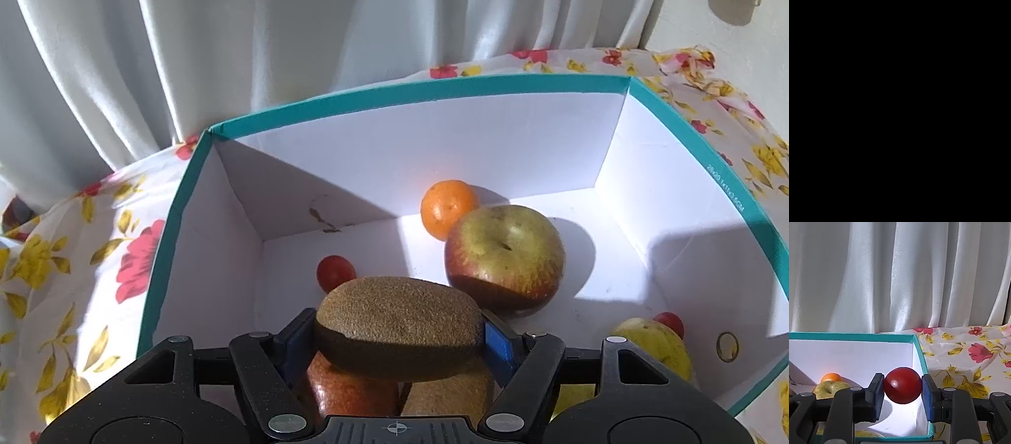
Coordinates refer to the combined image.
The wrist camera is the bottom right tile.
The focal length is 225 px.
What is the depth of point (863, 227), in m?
0.49
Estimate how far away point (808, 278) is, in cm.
50.3
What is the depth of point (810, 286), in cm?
51.3
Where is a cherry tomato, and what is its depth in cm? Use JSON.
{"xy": [902, 385], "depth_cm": 13.2}
